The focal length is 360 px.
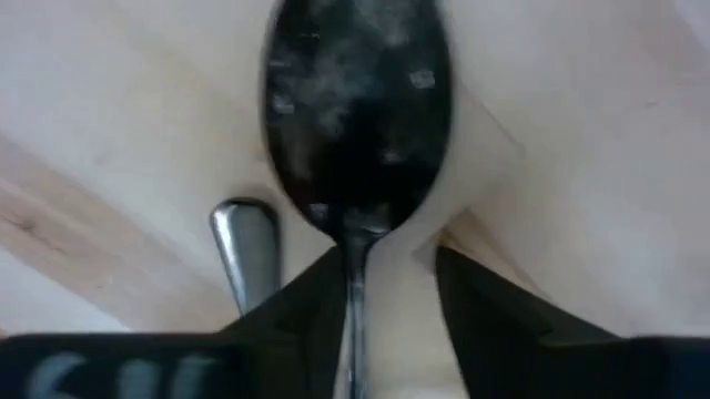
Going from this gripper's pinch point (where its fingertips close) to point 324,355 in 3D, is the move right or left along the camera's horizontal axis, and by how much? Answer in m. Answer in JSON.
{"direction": "left", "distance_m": 0.018}

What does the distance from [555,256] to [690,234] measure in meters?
0.039

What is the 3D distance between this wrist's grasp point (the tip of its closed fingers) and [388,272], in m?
0.007

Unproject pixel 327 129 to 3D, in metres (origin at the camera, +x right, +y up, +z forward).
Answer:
(-0.008, 0.018, 0.088)

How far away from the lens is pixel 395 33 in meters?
0.081

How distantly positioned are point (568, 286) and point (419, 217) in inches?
2.13

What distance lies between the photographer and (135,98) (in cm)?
9.7

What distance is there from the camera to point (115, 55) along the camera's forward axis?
93mm

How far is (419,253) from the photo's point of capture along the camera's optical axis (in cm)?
11.2

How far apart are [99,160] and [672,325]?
0.188 metres

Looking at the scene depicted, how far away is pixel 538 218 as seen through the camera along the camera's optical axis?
10.6cm

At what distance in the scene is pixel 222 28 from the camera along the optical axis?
9.0 cm

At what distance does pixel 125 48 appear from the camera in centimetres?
9.2

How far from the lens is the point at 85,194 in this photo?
10.9cm

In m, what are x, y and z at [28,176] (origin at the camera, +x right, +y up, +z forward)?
(-0.100, 0.008, 0.108)

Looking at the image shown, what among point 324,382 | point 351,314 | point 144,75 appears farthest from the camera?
point 351,314

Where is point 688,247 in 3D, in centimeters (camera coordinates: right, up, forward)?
(9.9, -1.4, 10.7)

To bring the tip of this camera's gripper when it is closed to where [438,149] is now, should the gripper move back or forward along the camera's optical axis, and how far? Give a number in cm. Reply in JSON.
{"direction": "back", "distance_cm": 1.9}

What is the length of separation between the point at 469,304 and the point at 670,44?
0.080 meters

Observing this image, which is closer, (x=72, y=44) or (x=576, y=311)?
(x=72, y=44)

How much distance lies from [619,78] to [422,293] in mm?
81

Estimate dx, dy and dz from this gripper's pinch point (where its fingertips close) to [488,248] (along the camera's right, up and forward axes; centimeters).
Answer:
(2.9, 0.4, 0.1)

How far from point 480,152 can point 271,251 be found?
69 millimetres

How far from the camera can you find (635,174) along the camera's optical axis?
9.9cm

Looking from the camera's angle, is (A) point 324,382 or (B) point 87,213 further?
(B) point 87,213

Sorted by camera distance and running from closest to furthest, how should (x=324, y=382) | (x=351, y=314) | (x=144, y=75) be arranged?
(x=324, y=382), (x=144, y=75), (x=351, y=314)

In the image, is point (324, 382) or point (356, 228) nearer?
point (324, 382)
